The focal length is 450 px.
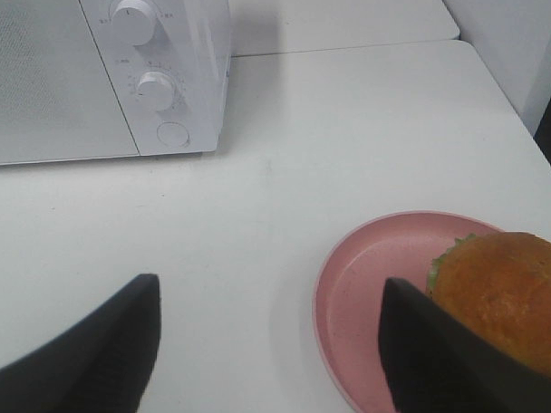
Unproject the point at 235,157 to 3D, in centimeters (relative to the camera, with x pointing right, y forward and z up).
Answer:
(-4.8, 53.5, 5.9)

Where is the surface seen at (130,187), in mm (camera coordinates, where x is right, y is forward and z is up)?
(-165, 515, 22)

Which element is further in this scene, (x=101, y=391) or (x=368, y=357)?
(x=368, y=357)

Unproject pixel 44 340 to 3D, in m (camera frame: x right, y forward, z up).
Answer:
(-0.197, 0.394, -0.115)

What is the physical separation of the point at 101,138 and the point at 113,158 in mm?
46

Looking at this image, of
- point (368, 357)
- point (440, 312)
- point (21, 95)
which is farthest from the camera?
point (21, 95)

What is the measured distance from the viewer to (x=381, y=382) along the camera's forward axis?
1.119 ft

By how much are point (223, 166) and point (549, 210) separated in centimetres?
34.0

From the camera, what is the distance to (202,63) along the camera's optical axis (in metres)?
0.457

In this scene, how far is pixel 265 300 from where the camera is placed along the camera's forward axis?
1.327 ft

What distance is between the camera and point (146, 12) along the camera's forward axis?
39.2 centimetres

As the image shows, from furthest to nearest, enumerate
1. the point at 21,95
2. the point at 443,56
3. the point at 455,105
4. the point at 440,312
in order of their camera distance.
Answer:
the point at 443,56, the point at 455,105, the point at 21,95, the point at 440,312

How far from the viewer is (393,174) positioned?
1.620ft

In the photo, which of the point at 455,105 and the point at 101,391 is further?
the point at 455,105

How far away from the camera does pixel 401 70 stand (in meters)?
0.626

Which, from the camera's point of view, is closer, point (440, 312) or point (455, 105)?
point (440, 312)

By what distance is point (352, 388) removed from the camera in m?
0.339

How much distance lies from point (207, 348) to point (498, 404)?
0.334 m

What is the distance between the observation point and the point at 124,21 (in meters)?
0.395

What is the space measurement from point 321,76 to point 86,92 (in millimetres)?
315

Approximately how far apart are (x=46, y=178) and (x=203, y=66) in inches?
9.37

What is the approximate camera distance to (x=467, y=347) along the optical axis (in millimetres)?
87

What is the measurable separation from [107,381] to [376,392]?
0.959 feet
